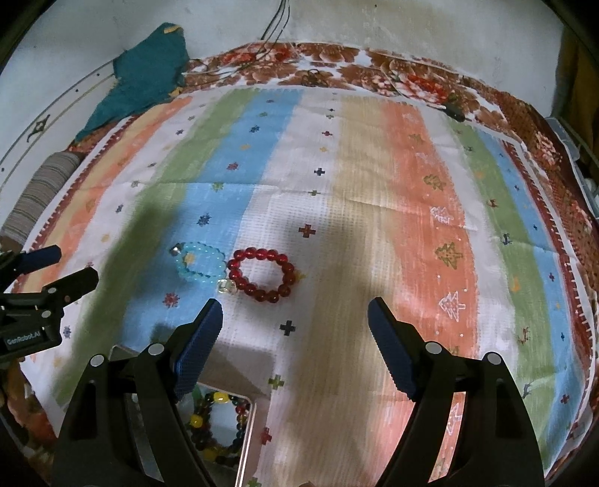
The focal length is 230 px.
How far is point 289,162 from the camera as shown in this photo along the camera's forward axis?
346mm

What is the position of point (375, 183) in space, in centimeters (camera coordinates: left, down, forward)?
(-11.2, -8.9, 31.6)

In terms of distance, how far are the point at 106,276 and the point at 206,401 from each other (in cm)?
22.8

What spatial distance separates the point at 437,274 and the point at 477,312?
0.078 m

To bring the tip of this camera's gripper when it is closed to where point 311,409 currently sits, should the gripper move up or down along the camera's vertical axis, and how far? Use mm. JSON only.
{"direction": "down", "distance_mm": 115}

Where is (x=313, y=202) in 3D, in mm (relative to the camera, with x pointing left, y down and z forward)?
(-20, -55, 296)

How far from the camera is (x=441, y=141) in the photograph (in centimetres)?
39.3

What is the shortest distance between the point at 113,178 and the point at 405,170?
1.885 ft

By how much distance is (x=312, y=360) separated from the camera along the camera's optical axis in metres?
0.201

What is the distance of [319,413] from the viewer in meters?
0.171

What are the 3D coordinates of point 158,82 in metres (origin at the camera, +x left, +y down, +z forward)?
(0.509, -0.588, 0.564)

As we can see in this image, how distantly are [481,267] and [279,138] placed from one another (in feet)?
1.275

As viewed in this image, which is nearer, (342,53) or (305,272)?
(305,272)

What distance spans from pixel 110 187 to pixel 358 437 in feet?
1.888

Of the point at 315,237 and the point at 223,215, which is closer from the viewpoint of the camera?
the point at 315,237

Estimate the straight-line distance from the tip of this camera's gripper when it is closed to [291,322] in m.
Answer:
0.102

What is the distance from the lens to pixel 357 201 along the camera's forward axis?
296 millimetres

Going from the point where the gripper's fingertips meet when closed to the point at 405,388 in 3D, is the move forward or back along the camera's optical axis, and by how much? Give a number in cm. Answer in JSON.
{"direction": "back", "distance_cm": 6.4}

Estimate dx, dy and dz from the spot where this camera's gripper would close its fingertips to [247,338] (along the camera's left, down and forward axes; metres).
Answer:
(0.053, 0.058, 0.086)

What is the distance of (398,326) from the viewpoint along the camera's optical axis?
0.289 feet

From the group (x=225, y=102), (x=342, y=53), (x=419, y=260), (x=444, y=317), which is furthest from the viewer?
(x=342, y=53)

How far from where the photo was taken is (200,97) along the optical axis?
53.0 centimetres

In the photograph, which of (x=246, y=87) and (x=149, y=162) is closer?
(x=149, y=162)

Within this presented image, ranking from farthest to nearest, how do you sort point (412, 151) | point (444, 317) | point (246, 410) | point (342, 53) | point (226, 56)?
point (226, 56), point (342, 53), point (412, 151), point (444, 317), point (246, 410)

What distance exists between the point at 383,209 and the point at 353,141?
0.539 ft

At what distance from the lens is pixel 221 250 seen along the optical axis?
0.270m

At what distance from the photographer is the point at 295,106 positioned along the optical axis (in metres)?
0.457
